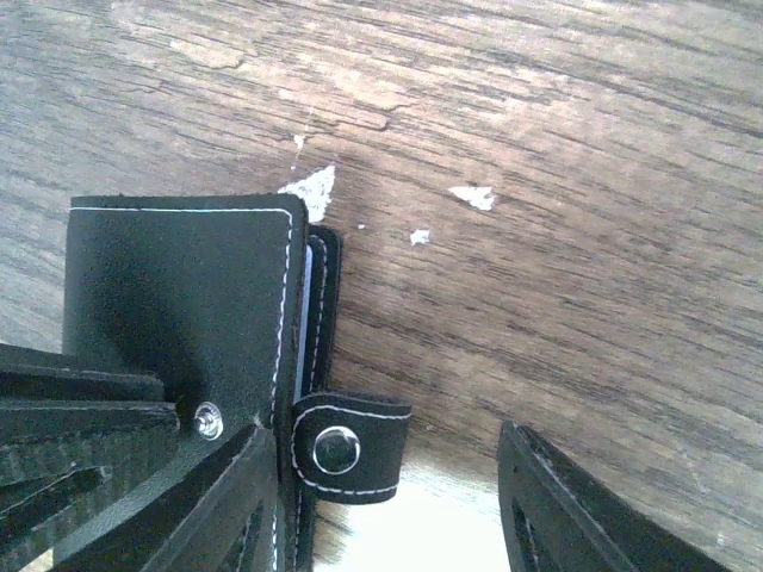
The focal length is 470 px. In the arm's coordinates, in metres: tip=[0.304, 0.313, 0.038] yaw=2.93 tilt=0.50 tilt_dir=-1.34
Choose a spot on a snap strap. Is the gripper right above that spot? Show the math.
Snap strap: pixel (347, 451)
Spot straight below the gripper: (388, 452)
Error right in the image: about -0.008 m
Error up in the image: about 0.000 m
Image right, in the arm's axes = (cos(yaw), sin(yaw)) = (cos(2.93), sin(2.93)) = (-0.978, 0.210)
Image up, in the arm's axes = (-sin(yaw), cos(yaw)) = (-0.210, -0.978)
Move = error right * image right + error up * image up = -0.008 * (-0.978, 0.210) + 0.000 * (-0.210, -0.978) = (0.008, -0.002) m
Target = tip + move = (0.304, 0.313) + (0.008, -0.002) = (0.312, 0.311) m
Distance to move = sqrt(0.008^2 + (-0.002)^2) = 0.008 m
Lined up (within 0.02 m)? 0.008 < 0.02, so yes
